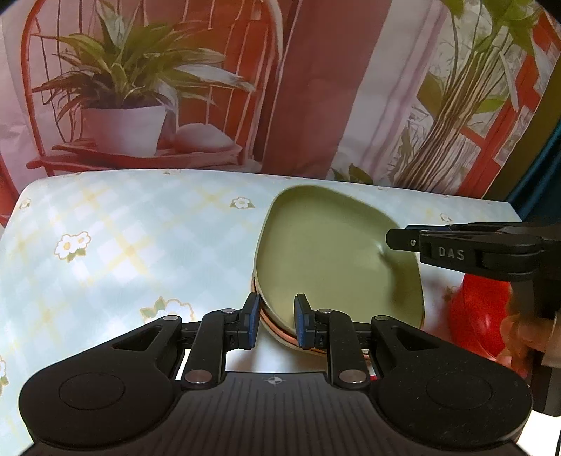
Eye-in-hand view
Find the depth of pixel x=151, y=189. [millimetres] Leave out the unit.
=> 286
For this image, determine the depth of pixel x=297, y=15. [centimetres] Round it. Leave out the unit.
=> 23
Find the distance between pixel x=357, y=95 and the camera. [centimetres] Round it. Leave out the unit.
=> 32
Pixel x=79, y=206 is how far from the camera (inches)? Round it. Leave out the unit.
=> 10
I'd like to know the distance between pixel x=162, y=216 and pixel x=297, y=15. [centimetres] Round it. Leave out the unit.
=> 28
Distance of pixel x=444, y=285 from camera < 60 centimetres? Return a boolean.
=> true
